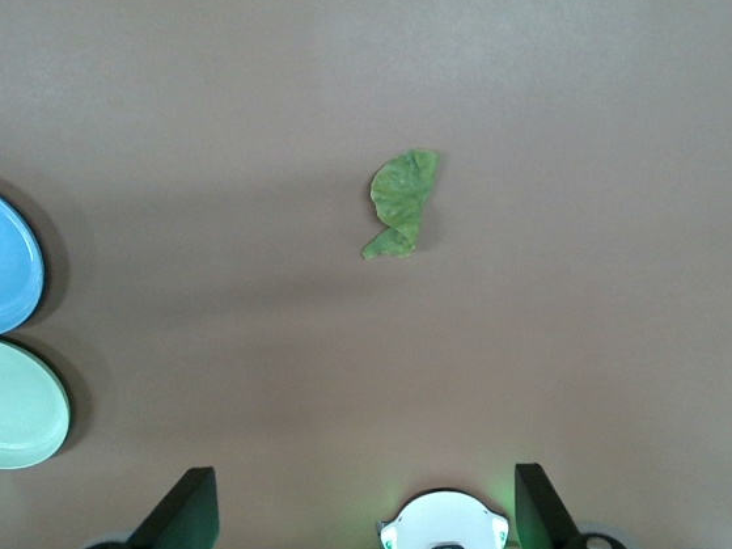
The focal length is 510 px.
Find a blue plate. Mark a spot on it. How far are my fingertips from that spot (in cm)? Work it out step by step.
Where the fingertips would meet: pixel (367, 472), depth ≈ 16.4 cm
Blue plate: pixel (9, 249), depth ≈ 58.7 cm
Forward = object depth - fingertip depth = 58.7 - 16.4 = 42.3 cm
Right of the fingertips ≈ -44.7 cm
Down from the fingertips ≈ -10.4 cm
Straight-line distance = sqrt(forward^2 + right^2 + down^2) = sqrt(42.3^2 + (-44.7)^2 + (-10.4)^2) = 62.4 cm
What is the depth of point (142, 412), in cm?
68.1
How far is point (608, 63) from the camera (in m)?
0.532
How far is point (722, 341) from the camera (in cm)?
65.2
